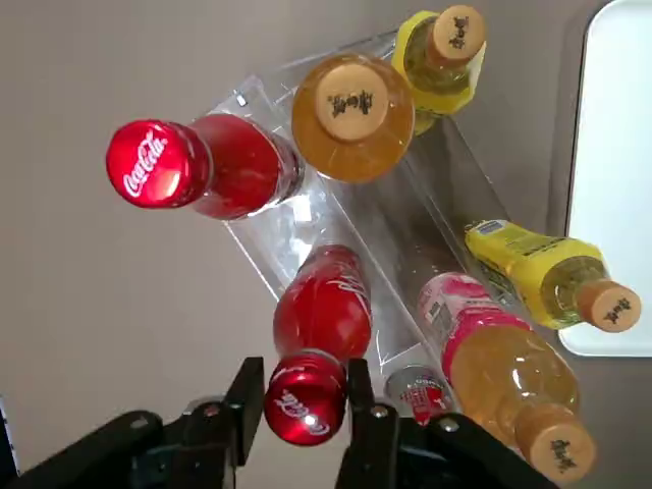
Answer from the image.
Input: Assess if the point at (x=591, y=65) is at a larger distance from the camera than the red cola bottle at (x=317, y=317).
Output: Yes
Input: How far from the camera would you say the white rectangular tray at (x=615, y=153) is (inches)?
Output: Approx. 16.7 inches
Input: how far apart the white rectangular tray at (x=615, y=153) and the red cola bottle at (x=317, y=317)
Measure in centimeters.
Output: Approx. 42.2 centimeters
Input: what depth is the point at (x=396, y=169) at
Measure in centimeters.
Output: Approx. 44.3 centimeters
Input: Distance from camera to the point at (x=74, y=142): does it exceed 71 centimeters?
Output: No
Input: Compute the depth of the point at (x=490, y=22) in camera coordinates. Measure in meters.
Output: Approx. 0.411 meters
